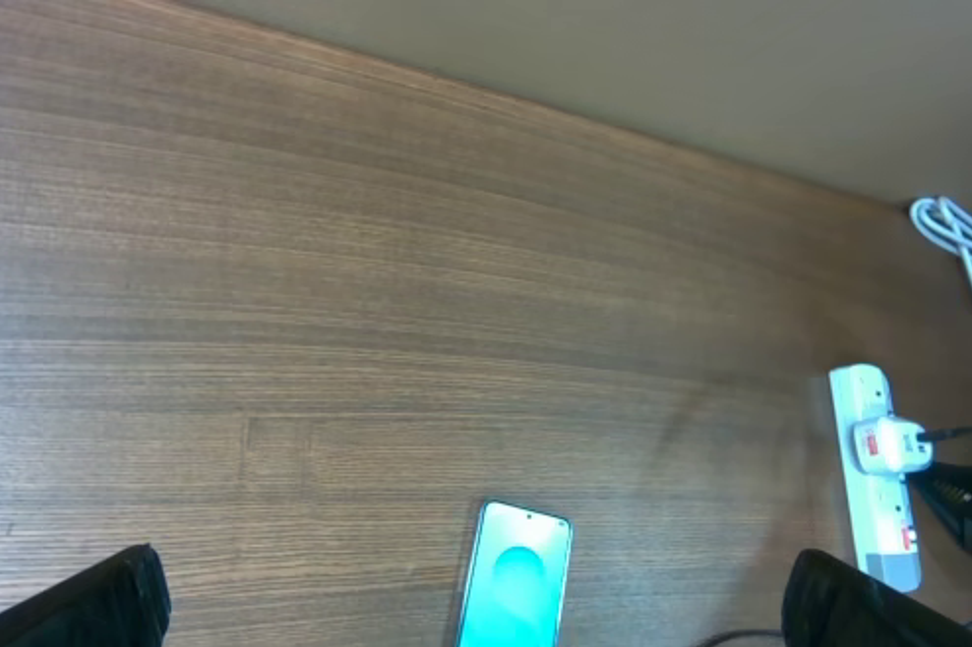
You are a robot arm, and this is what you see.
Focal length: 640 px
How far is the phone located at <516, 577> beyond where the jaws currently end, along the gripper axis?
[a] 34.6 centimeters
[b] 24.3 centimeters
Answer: [b]
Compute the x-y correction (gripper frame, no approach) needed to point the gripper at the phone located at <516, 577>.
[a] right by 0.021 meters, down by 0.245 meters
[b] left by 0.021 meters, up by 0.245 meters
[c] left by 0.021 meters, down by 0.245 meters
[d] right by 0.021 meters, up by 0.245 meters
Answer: [a]
